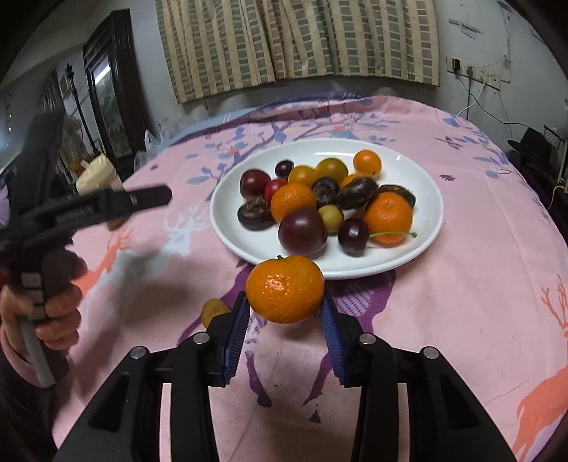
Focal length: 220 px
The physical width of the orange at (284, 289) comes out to 1.7 in.
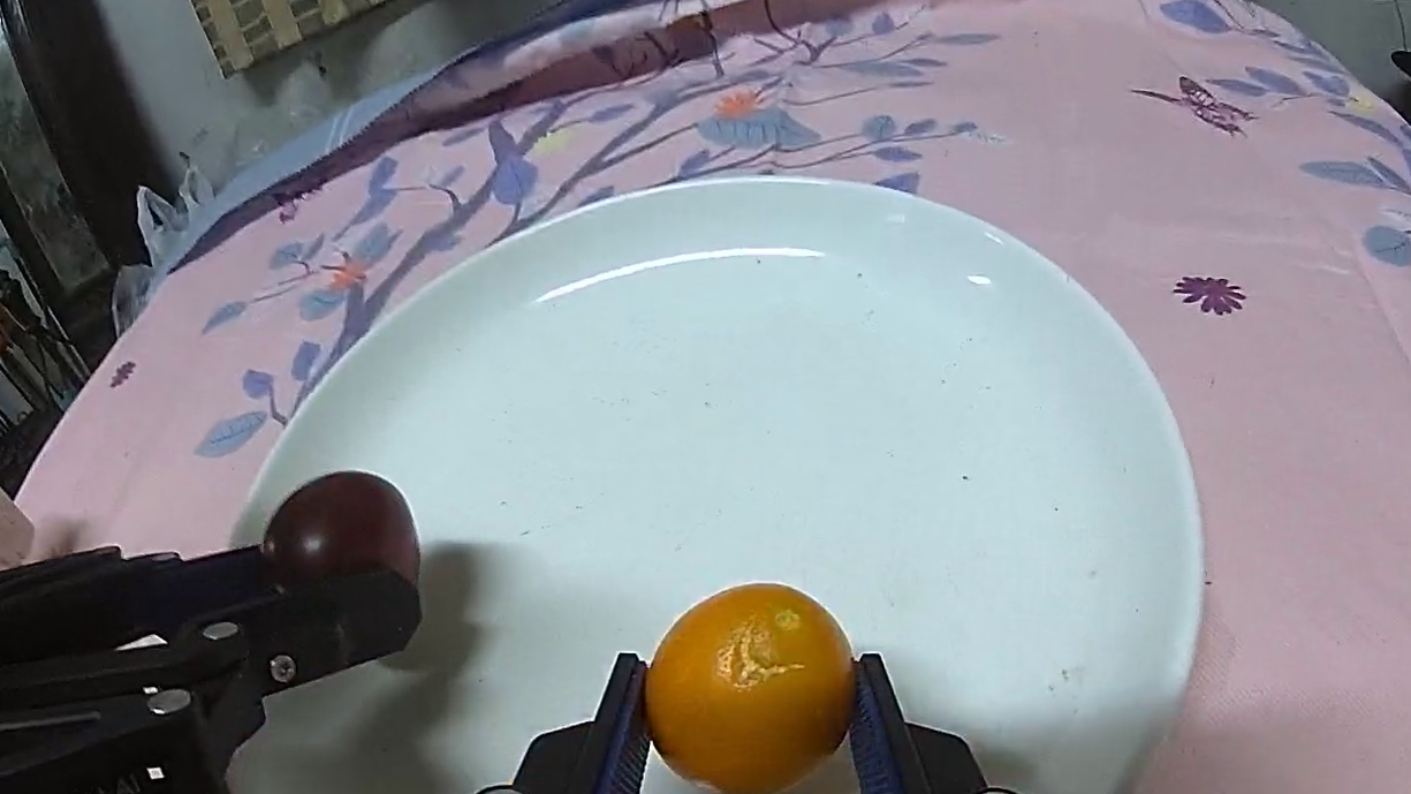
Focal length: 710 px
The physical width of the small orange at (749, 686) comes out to 1.4 in.
